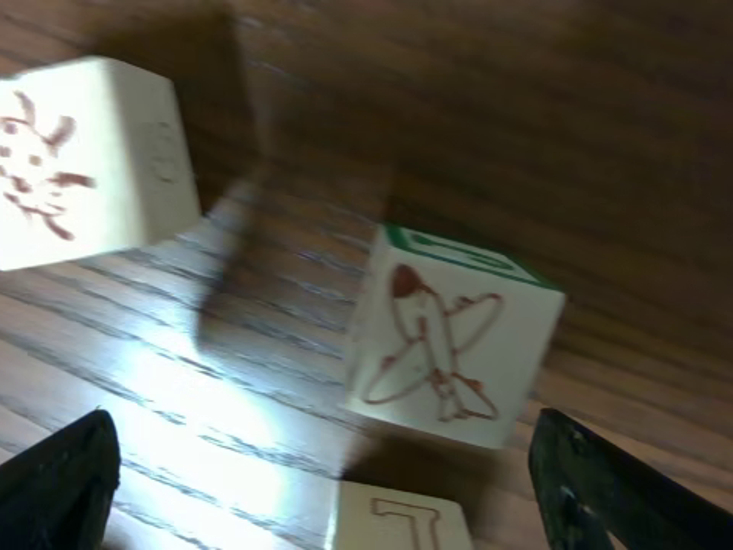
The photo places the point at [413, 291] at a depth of 3.2 inches.
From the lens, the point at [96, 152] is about 2.9 inches away.
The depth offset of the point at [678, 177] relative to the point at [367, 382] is 0.9 inches.
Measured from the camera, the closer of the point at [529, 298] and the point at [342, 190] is the point at [529, 298].
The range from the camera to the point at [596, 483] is 3.1 inches.
